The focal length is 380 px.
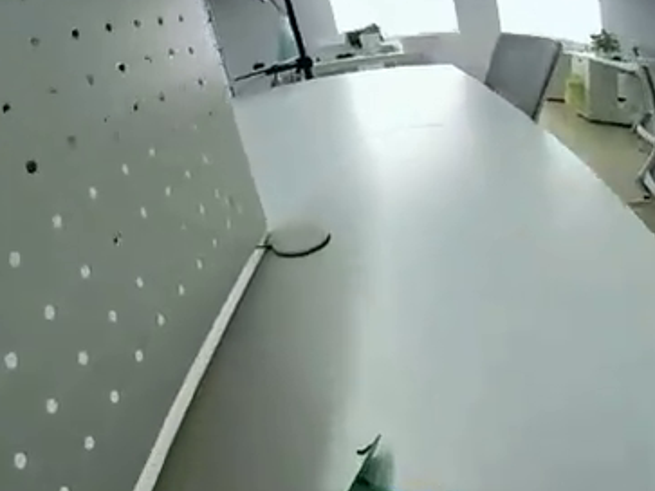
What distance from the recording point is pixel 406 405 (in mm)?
169

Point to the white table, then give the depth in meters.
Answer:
(507, 302), 0.216 meters

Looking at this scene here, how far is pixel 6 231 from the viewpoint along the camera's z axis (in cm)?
10.0

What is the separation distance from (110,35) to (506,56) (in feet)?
3.177

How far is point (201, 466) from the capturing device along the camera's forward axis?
0.156 metres

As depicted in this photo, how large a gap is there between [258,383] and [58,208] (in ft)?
0.453

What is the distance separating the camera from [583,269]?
9.00 inches

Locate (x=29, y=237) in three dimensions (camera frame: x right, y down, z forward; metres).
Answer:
(-0.109, -0.010, 0.111)

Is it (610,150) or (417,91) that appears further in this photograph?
(610,150)

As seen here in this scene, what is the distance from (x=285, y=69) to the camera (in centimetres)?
180.5

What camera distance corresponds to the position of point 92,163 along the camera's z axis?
5.76 inches

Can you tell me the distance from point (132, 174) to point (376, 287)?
0.166 meters

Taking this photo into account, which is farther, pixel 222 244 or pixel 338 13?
pixel 338 13

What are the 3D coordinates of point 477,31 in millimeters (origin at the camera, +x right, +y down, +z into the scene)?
(2080, -3149, 4530)

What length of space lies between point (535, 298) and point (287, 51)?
192.3 centimetres

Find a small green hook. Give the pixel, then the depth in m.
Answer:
(361, 482), 0.132 m

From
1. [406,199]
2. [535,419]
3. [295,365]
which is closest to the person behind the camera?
[535,419]

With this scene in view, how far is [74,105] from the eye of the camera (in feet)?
0.441

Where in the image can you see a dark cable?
(300,257)

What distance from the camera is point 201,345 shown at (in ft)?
0.718
